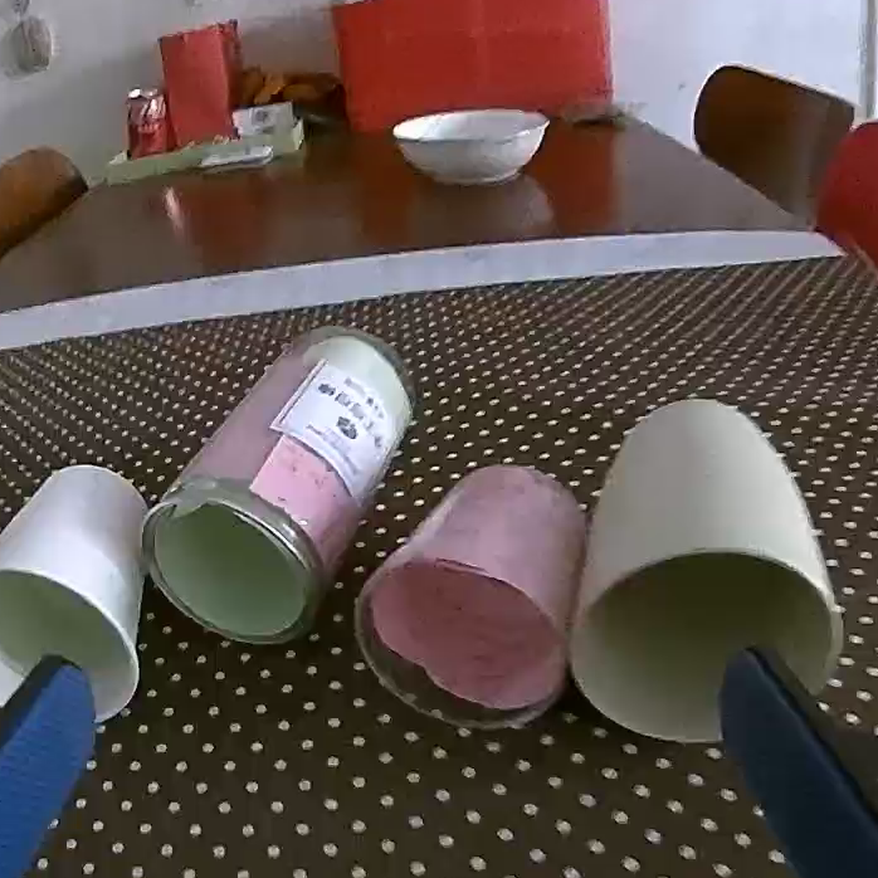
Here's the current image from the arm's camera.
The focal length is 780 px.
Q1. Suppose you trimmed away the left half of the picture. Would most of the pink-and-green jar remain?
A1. no

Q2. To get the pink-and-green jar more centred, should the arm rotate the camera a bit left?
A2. yes

